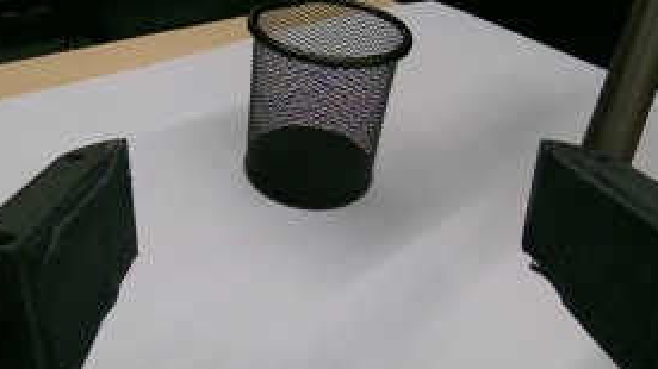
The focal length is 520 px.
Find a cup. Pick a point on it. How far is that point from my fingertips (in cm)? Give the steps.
Where the fingertips would meet: pixel (345, 198), depth ≈ 11.2 cm
Cup: pixel (344, 70), depth ≈ 25.0 cm
Ahead = object depth - fingertip depth = 25.0 - 11.2 = 13.8 cm
Right of the fingertips ≈ 1.3 cm
Down from the fingertips ≈ -5.4 cm
Distance = √(ahead² + right² + down²) = √(13.8² + 1.3² + (-5.4)²) = 14.9 cm
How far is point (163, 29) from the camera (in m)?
1.029
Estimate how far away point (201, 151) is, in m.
0.339
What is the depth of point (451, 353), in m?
0.234
